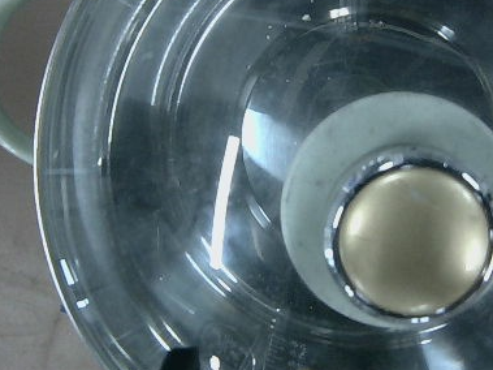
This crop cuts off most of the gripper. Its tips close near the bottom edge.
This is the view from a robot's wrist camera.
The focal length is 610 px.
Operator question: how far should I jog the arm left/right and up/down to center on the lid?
4.9 centimetres right, 9.0 centimetres up.
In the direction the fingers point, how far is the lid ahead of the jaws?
13.7 centimetres.
